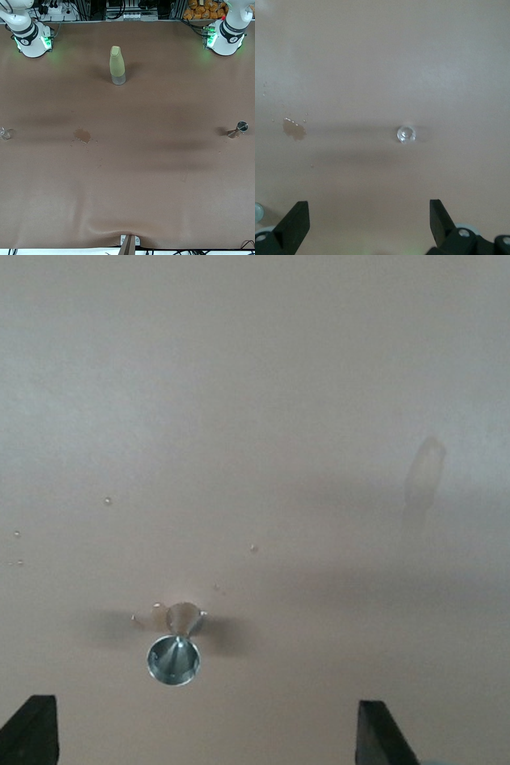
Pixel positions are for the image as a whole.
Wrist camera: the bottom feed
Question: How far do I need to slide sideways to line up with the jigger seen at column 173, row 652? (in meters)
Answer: It comes to 0.050 meters to the left.

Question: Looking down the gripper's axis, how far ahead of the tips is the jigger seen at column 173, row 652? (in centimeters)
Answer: Looks like 29.6 centimeters.

